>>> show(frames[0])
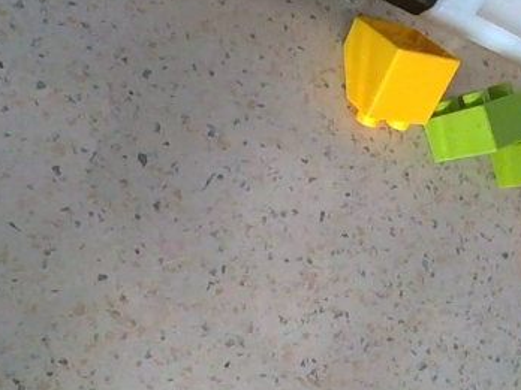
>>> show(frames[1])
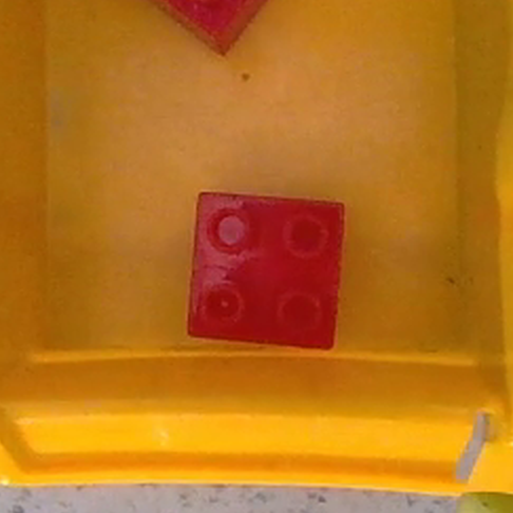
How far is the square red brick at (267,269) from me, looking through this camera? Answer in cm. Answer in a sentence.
Seen from the camera, the square red brick at (267,269) lies at a depth of 17.6 cm.
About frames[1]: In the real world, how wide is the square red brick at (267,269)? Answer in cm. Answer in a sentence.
In reality, the square red brick at (267,269) is 3.1 cm wide.
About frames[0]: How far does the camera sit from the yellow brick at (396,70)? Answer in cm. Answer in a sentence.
Along the camera's viewing axis, the yellow brick at (396,70) is 21.2 cm out.
